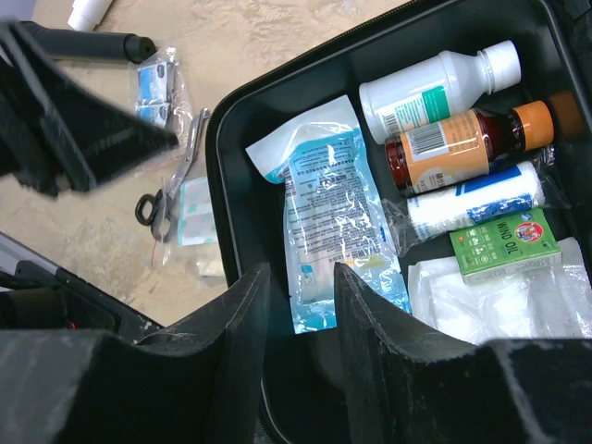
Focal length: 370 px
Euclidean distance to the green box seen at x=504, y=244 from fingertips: 151 mm.
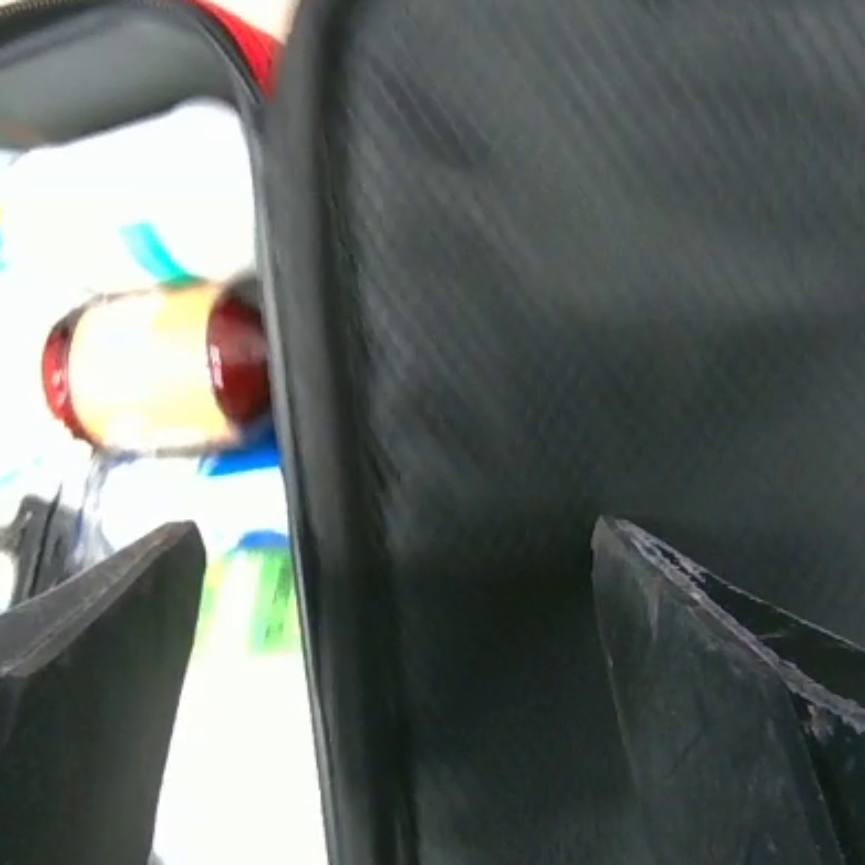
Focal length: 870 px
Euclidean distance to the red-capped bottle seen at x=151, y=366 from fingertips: 98 mm.
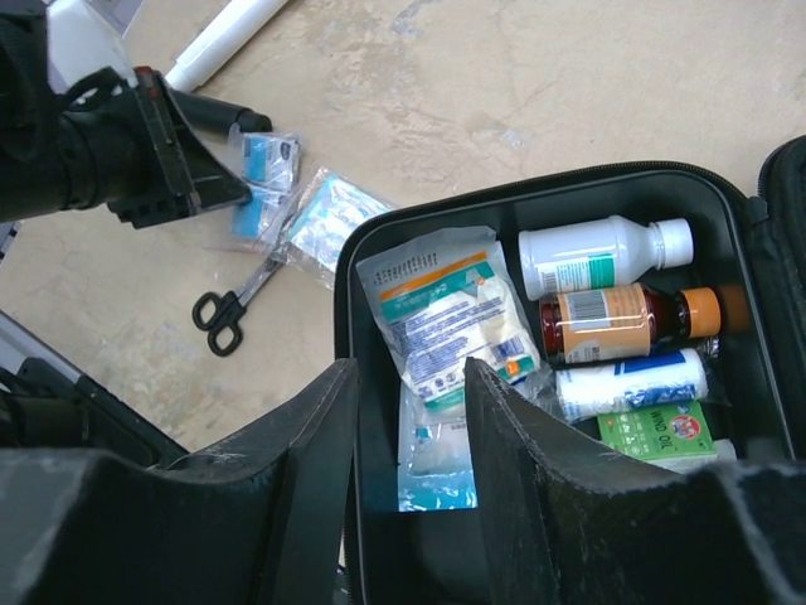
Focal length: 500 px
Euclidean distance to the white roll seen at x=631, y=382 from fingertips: 188 mm.
